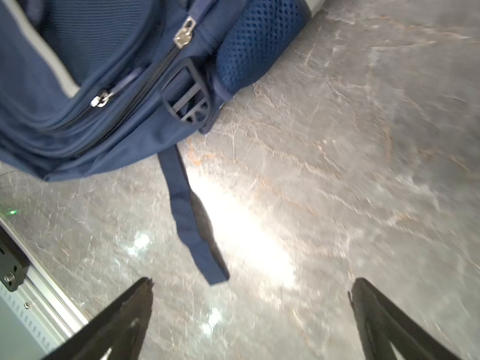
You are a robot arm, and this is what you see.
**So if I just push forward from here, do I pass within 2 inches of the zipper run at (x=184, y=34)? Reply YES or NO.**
NO

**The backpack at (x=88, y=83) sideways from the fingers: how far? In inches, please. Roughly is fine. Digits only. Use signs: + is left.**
+5

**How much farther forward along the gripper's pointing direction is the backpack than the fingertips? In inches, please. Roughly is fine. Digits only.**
4

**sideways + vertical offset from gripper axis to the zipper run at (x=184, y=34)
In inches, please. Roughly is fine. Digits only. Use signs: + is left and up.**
+2, +4

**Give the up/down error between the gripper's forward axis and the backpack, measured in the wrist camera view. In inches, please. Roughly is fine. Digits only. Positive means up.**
+3

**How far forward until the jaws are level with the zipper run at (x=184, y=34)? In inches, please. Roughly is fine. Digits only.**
4

